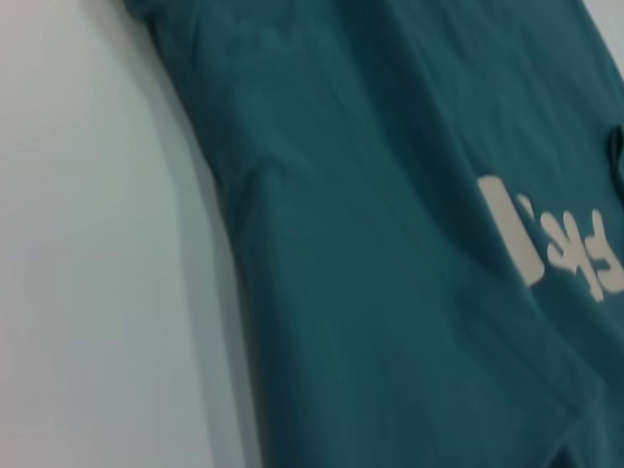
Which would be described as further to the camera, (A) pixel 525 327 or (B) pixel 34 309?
(A) pixel 525 327

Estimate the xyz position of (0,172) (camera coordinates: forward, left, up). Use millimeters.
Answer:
(186, 76, 15)

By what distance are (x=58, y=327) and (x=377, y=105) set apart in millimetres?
185

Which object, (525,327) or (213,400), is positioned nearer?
(213,400)

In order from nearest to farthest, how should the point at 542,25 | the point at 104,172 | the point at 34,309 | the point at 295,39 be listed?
the point at 34,309, the point at 104,172, the point at 295,39, the point at 542,25

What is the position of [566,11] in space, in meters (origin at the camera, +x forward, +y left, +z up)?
(0.613, -0.196, 0.172)

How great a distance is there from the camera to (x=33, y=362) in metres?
0.164

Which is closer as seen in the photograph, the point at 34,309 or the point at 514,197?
the point at 34,309

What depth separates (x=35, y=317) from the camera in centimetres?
17.0

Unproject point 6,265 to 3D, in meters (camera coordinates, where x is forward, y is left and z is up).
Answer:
(0.173, 0.070, -0.007)

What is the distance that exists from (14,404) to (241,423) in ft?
0.193

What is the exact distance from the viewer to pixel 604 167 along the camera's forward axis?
48.0 cm

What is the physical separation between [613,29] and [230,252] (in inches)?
23.23

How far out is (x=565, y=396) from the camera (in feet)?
0.816

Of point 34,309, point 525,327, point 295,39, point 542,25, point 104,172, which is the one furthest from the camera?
point 542,25

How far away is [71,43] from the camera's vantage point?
0.747 feet

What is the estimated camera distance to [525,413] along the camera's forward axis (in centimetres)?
23.7

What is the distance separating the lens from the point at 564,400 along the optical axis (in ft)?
0.812

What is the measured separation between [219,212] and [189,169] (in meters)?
0.016

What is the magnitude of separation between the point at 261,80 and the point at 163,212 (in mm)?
82

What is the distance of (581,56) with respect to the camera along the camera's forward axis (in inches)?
22.58

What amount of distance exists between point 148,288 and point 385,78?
6.80 inches

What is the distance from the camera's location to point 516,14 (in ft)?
1.725
